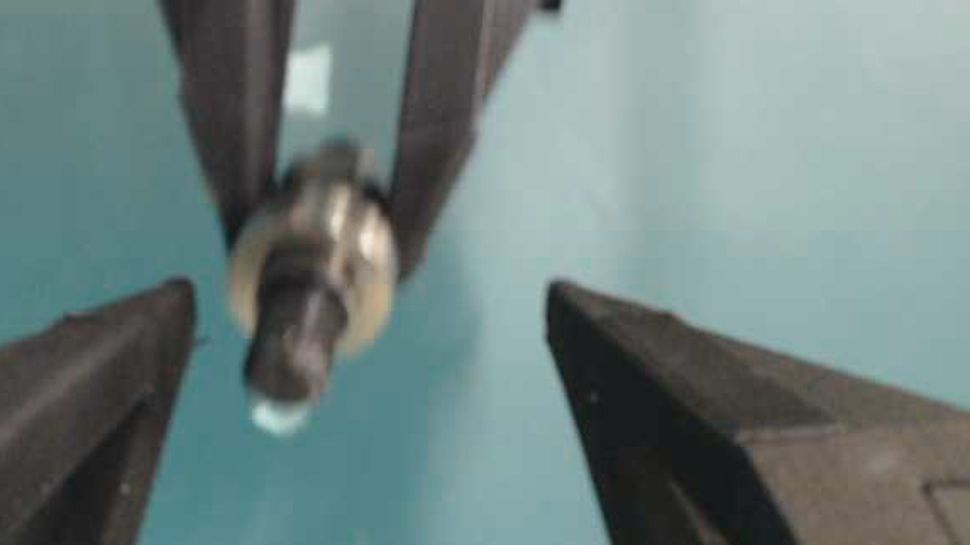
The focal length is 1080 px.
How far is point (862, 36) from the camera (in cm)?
24.0
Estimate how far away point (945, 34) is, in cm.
24.4
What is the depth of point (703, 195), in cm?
22.0
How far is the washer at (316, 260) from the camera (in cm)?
10.5
